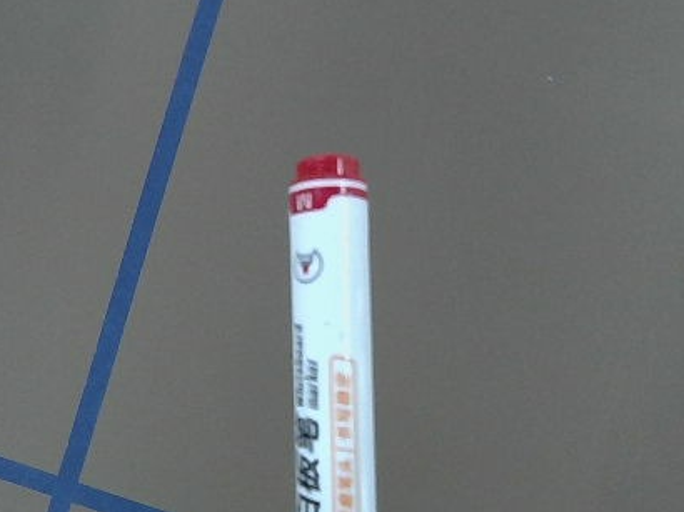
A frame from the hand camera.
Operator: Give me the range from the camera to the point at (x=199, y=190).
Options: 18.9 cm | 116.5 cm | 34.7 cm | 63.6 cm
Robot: 34.7 cm
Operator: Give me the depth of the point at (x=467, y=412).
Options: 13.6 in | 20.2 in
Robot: 13.6 in
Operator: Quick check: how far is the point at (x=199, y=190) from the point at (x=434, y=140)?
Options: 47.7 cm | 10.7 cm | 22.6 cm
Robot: 10.7 cm
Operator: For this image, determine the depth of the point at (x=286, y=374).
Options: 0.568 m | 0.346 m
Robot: 0.346 m
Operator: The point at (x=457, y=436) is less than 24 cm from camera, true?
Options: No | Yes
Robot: No
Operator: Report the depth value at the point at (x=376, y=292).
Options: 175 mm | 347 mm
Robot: 347 mm
